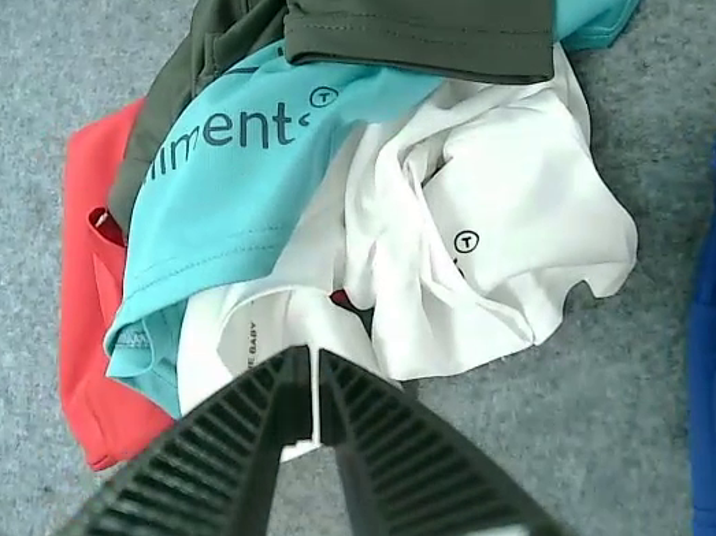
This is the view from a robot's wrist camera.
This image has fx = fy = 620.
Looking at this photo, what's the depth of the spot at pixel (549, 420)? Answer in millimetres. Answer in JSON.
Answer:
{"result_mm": 281}
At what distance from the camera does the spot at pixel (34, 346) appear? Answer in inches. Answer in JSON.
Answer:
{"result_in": 14.0}
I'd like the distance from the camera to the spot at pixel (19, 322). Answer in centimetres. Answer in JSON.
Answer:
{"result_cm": 36.0}
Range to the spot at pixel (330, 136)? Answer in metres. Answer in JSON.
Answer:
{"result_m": 0.227}
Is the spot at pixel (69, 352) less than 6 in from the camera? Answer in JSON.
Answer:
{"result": false}
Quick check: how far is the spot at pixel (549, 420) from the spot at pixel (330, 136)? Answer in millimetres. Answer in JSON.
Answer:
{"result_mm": 161}
